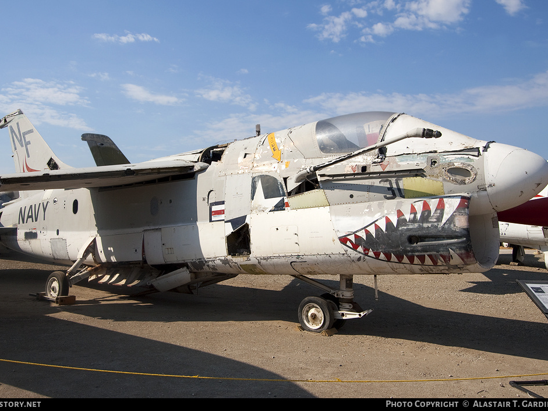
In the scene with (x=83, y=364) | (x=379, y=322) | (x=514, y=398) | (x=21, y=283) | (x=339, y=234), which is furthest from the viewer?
(x=21, y=283)

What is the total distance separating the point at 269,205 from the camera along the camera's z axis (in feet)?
22.9

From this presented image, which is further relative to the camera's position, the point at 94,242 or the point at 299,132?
the point at 94,242

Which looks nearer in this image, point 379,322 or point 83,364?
point 83,364

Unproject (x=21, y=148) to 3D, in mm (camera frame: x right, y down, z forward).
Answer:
(-8307, -1890, 13090)

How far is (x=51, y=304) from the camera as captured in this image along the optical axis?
9288 mm

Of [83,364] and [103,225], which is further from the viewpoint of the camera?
[103,225]

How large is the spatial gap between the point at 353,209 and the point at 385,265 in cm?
96

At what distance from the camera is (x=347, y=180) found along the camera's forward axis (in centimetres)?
642

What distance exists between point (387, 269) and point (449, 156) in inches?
75.6

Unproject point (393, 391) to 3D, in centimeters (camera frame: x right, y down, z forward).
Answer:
(136, 211, 456)

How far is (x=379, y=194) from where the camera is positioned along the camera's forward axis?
619 centimetres

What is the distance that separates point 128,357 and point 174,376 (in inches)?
47.0

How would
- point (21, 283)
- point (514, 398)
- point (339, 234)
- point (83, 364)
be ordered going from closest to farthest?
1. point (514, 398)
2. point (83, 364)
3. point (339, 234)
4. point (21, 283)

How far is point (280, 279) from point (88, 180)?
783 cm

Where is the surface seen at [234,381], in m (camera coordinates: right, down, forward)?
(-0.47, 2.12, 4.80)

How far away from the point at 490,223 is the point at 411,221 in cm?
156

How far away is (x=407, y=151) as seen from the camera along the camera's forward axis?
6.26 metres

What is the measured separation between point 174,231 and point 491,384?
5.91 metres

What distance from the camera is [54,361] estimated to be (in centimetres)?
540

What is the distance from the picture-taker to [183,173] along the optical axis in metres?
8.23

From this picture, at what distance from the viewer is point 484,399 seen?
430cm

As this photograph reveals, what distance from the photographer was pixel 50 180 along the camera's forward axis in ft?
24.6
